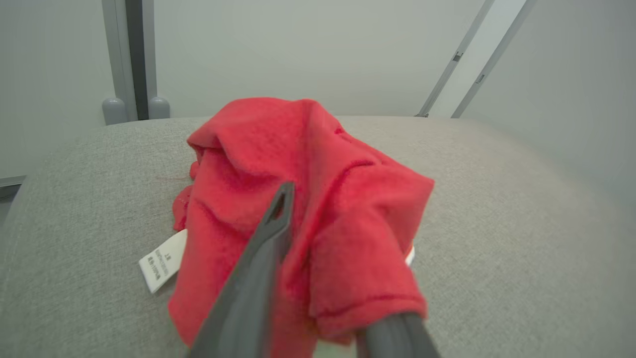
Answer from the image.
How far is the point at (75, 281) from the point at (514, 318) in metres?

The distance is about 0.290 m.

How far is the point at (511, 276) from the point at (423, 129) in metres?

The distance is about 0.295 m.

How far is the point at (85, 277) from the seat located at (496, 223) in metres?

The distance is about 0.351 m.

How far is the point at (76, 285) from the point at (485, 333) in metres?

The distance is about 0.254 m.

